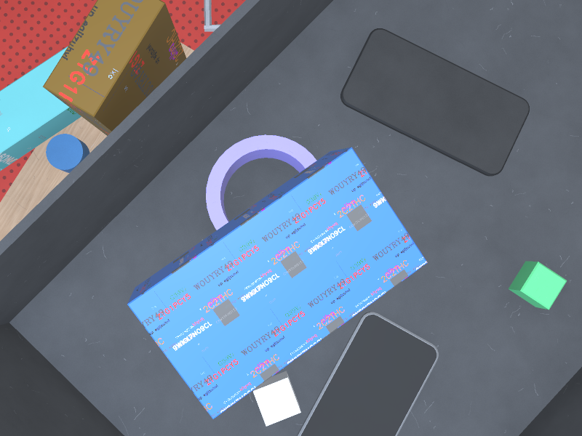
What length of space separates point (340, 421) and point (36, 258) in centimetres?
28.3

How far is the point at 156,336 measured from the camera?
442mm

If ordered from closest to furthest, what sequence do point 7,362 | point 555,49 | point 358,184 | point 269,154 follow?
point 358,184 < point 7,362 < point 269,154 < point 555,49

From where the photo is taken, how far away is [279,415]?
53.6 cm

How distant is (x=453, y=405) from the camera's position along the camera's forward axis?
57.3 cm

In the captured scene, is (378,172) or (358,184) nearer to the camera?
(358,184)

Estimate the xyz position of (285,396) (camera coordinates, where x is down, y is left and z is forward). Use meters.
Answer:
(0.147, 0.004, 0.537)

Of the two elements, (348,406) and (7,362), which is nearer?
(7,362)

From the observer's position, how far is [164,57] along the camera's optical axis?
0.47 m

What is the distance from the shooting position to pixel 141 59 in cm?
42.7

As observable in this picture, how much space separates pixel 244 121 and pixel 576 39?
1.025 feet

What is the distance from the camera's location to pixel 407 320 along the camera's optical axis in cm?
57.5

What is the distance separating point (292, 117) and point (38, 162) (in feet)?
0.74

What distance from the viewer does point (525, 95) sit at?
0.59 m

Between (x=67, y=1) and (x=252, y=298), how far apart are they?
0.33 metres

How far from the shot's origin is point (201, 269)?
1.458 ft

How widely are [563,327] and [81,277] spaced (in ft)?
1.40

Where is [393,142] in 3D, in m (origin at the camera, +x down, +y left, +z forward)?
(-0.068, -0.091, 0.584)

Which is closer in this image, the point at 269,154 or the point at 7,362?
the point at 7,362

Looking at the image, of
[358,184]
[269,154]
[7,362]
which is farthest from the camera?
[269,154]

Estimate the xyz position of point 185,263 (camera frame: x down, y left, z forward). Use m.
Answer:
(0.031, 0.072, 0.445)

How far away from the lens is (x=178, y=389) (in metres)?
0.56

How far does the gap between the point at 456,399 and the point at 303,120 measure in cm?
28.0
